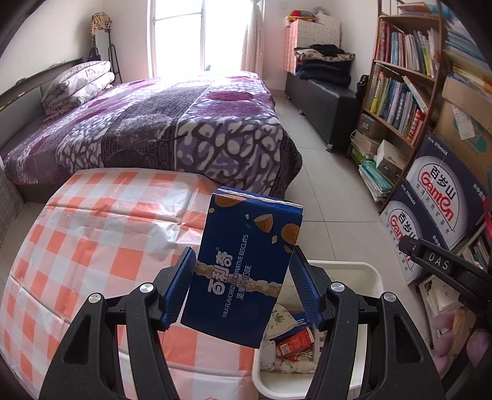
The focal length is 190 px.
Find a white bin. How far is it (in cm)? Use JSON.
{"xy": [361, 277], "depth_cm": 29.0}
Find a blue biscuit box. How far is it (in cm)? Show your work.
Location: (251, 231)
Edge pixels: (197, 256), (284, 278)
Span in the image = √((284 − 197)² + (278 − 256)²) = 90 px
Real span ≈ 5.1 cm
Distance = focal length × real span ÷ span in the image = 190 × 5.1 ÷ 90 = 10.8 cm
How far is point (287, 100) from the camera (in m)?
2.024
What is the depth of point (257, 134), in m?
0.450
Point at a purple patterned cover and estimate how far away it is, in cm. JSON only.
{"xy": [217, 127], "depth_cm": 45.0}
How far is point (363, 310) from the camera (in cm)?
6.2
